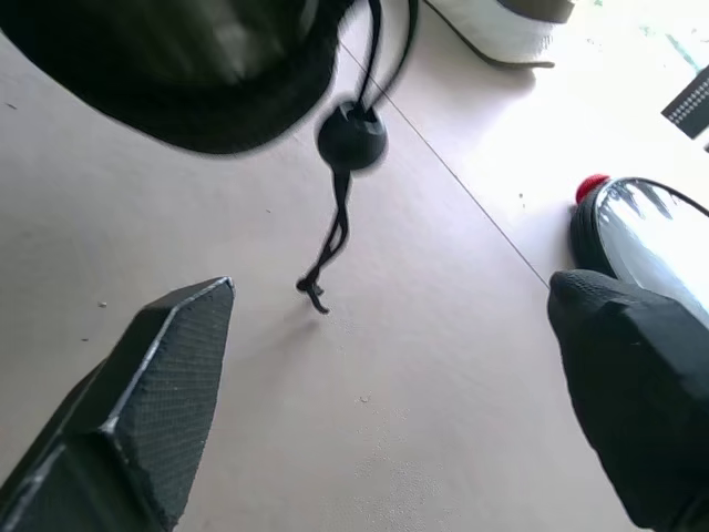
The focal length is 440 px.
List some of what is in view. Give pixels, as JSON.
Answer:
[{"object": "bead", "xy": [350, 135]}]

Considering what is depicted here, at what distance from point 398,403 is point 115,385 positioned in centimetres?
11.6

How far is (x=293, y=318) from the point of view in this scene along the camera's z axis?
163mm

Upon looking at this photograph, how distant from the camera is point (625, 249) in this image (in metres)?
0.261

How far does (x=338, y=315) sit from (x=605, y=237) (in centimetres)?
18.4

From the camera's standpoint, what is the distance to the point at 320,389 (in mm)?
151

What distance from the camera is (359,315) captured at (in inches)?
6.93

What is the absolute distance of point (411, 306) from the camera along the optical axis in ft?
0.621

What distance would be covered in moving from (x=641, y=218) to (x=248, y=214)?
0.252 meters

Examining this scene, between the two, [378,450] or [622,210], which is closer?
[378,450]

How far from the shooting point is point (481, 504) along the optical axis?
0.482ft

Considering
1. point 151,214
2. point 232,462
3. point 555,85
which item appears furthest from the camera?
point 555,85

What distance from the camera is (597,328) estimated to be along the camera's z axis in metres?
0.076

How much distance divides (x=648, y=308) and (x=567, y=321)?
0.019 meters

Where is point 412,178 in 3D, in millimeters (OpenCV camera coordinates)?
(36, -48, 248)

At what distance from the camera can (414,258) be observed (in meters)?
0.208

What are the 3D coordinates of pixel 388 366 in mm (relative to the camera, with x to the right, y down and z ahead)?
(15, 39, 167)
